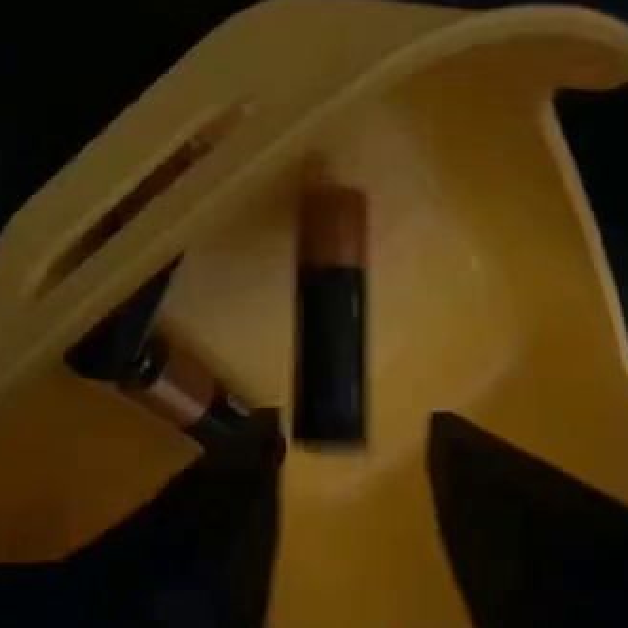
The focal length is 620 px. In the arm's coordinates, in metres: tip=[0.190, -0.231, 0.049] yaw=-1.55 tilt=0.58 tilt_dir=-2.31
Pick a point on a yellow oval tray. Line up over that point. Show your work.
Yellow oval tray: pixel (537, 268)
Going straight down, the gripper lands at: (351, 436)
Offset right in the picture ≈ 0.059 m
Offset up in the picture ≈ 0.005 m
Picture right, in the arm's axes = (cos(yaw), sin(yaw)) = (cos(-1.55), sin(-1.55)) = (0.021, -1.000)
Picture up, in the arm's axes = (-sin(yaw), cos(yaw)) = (1.000, 0.021)
Move = offset right × picture right + offset up × picture up = 0.059 × (0.021, -1.000) + 0.005 × (1.000, 0.021) = (0.006, -0.059) m
Goal = tip + move = (0.190, -0.231) + (0.006, -0.059) = (0.196, -0.290) m
Distance to move = √(0.006² + (-0.059)²) = 0.059 m
Already lined up (within 0.02 m)? 0.059 ≥ 0.02, so no
